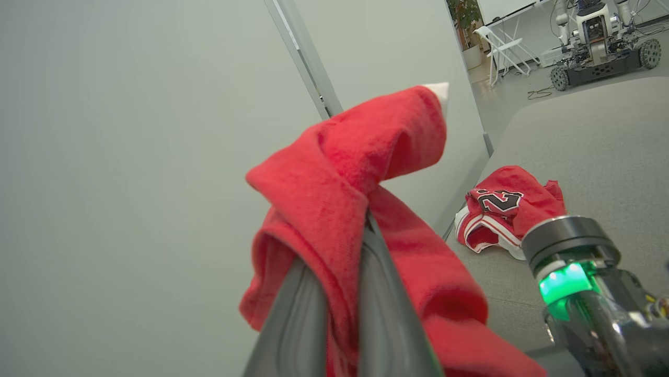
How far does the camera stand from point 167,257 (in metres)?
0.427

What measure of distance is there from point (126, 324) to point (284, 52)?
613 mm

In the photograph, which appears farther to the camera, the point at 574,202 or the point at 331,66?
the point at 331,66

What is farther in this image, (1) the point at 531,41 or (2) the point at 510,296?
(1) the point at 531,41

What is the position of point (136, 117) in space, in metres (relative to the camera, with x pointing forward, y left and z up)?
(0.400, 0.325, 0.102)

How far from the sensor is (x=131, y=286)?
1.283ft

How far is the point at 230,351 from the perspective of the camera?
1.587 feet

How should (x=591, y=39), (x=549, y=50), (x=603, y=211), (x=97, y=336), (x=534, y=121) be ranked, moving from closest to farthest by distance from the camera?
1. (x=97, y=336)
2. (x=603, y=211)
3. (x=534, y=121)
4. (x=591, y=39)
5. (x=549, y=50)

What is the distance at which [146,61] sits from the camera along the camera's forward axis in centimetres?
41.1

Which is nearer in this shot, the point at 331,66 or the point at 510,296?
the point at 510,296

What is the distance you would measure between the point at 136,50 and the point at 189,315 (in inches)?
18.34

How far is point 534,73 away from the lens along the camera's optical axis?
9.812ft

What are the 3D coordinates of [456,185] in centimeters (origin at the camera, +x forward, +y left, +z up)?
(114.0, -54.5, -2.3)

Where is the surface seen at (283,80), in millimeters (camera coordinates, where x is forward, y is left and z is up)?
(593, 123, 234)

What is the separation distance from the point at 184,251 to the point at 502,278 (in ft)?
1.882

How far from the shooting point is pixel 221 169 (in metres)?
0.495

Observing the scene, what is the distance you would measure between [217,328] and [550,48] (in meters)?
4.063

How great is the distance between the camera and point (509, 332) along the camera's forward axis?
0.416 m

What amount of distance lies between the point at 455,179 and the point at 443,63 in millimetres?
528

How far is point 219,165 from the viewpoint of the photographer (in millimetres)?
491

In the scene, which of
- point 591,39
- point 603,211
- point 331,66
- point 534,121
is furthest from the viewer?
point 591,39

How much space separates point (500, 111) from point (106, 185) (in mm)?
2976

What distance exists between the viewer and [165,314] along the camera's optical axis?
420 mm
